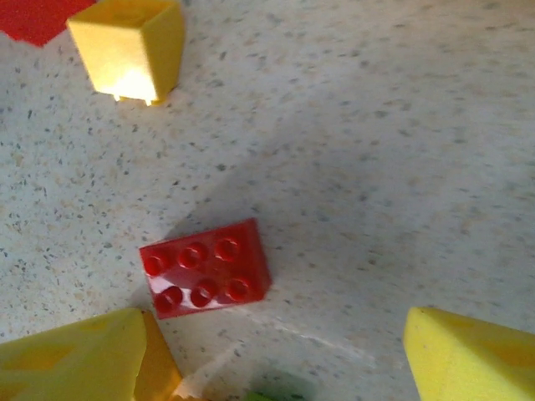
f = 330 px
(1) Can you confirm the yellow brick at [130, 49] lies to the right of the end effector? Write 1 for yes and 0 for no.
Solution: 0
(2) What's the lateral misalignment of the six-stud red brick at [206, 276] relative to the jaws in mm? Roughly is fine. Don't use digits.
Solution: Left: twenty-six millimetres.
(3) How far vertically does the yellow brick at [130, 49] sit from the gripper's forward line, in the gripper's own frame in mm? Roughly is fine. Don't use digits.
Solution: Up: seventy millimetres.
